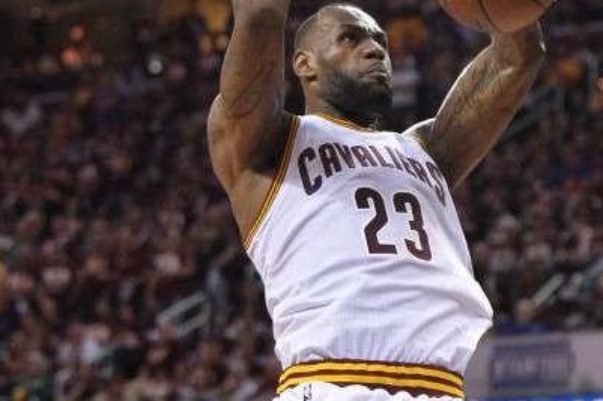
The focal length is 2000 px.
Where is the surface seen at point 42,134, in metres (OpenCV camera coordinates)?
(-2.77, -0.71, 21.56)

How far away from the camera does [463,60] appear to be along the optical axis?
19.1 meters

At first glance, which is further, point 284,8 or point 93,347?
point 93,347

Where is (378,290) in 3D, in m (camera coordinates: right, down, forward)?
(0.17, 0.20, 4.48)

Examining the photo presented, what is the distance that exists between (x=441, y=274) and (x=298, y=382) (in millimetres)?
408

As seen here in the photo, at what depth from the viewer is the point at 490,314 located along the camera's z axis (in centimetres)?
487

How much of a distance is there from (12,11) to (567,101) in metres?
9.33

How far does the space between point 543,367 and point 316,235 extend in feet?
29.9

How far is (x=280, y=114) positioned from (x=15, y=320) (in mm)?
12703

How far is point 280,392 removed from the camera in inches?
181

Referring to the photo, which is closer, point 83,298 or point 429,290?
point 429,290

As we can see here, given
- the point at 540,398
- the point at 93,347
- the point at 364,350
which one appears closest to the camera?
the point at 364,350

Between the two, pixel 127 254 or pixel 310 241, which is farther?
pixel 127 254

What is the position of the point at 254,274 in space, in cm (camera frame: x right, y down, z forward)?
(-37, 59, 1608)

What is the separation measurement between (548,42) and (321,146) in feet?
47.8

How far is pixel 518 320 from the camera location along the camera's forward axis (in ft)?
45.6

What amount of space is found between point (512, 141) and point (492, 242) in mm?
3127

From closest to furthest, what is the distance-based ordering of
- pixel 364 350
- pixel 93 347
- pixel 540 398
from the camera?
pixel 364 350 < pixel 540 398 < pixel 93 347

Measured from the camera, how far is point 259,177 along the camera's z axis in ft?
15.2

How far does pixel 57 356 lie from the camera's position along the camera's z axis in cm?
1615

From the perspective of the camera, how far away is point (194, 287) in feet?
54.6

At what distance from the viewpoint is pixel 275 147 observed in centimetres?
465

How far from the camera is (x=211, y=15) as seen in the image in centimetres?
2442
